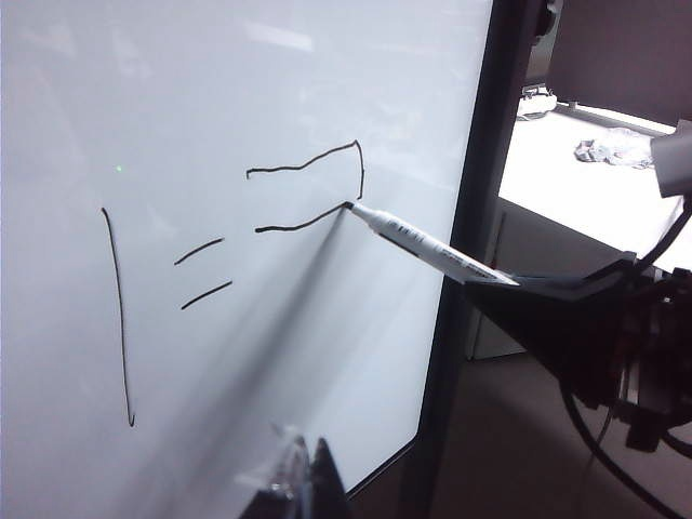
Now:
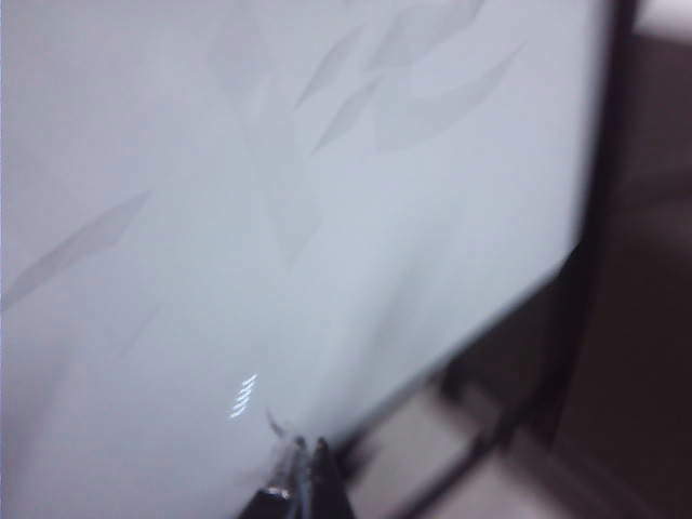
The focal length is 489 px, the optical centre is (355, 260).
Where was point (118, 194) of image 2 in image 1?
out of view
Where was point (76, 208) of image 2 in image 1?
out of view
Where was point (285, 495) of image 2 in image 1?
on the gripper
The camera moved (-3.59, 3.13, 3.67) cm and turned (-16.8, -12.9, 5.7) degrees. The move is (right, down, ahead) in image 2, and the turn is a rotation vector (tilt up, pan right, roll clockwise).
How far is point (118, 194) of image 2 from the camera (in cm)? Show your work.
In image 1: out of view, so can't triangulate
Depth ≈ 18.7 cm
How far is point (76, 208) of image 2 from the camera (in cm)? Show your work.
In image 1: out of view, so can't triangulate
Depth ≈ 18.1 cm
